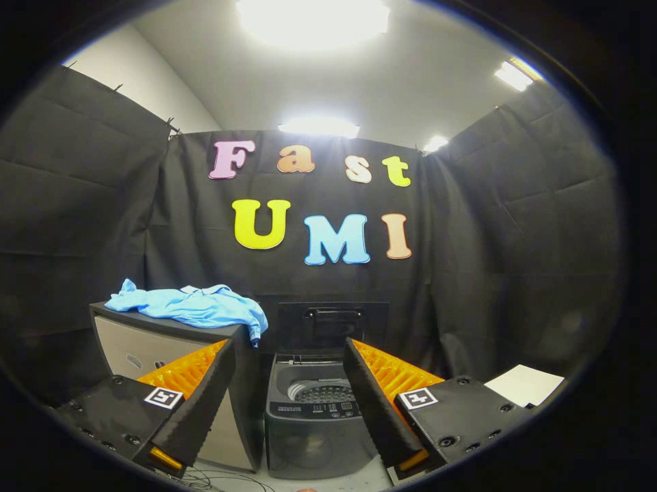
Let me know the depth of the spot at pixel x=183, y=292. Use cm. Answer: 51.8 cm
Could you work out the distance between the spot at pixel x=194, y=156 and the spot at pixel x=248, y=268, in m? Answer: 0.857 m
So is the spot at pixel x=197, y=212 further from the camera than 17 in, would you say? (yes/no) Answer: yes
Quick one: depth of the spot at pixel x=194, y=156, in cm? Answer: 107.2 cm
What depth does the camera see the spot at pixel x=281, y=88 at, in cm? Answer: 195.0 cm
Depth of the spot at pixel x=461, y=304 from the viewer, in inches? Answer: 39.1 in
